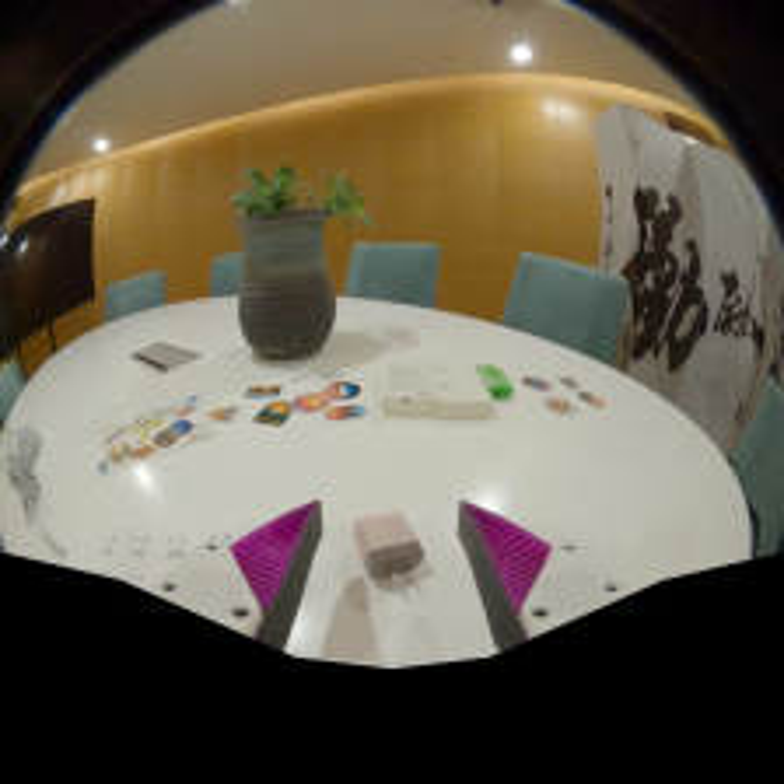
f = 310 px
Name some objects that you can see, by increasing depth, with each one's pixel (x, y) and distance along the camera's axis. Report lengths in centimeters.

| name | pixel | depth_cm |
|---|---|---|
| green plant | [264, 197] | 40.3 |
| white box | [407, 390] | 41.0 |
| round colorful sticker | [554, 404] | 43.6 |
| round colorful sticker | [313, 400] | 43.8 |
| green plastic object | [495, 379] | 45.9 |
| round colorful sticker | [341, 390] | 46.8 |
| gray ceramic vase | [288, 295] | 49.1 |
| gray notebook | [162, 355] | 61.0 |
| teal chair | [582, 309] | 91.1 |
| teal chair | [383, 271] | 140.0 |
| teal chair | [225, 281] | 152.0 |

